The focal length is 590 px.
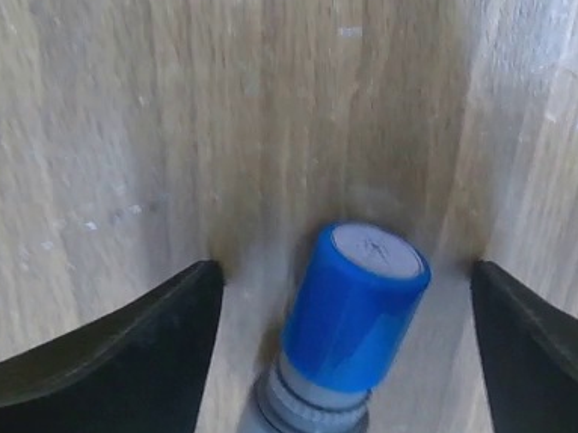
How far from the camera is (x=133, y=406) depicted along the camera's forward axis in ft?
0.326

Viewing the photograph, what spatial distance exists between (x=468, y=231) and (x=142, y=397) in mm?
84

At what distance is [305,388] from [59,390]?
7.0cm

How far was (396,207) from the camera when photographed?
0.467 ft

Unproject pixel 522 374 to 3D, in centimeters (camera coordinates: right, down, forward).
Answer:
(4.0, 2.7, 9.7)

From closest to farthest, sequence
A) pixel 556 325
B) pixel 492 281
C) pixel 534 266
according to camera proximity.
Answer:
pixel 556 325, pixel 492 281, pixel 534 266

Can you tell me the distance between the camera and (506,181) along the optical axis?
0.446ft

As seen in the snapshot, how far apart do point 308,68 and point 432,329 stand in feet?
0.258

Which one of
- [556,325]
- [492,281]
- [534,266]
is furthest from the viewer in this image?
[534,266]

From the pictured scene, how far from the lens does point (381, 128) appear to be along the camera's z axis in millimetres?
133

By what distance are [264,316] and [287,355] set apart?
24mm

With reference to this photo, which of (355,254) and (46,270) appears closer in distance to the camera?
(355,254)

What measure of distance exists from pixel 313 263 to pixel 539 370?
5.7 centimetres

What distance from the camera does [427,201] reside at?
0.141 meters

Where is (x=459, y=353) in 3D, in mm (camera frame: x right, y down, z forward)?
(48, 39, 162)

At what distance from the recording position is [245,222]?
0.149m

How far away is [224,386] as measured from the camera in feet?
0.578

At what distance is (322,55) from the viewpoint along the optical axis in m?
0.127

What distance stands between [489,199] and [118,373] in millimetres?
91

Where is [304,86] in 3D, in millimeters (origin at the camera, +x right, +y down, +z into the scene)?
(4, -29, 130)

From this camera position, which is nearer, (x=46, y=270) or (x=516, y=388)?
(x=516, y=388)

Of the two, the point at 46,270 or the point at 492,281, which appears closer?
the point at 492,281

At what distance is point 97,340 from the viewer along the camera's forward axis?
9.9cm
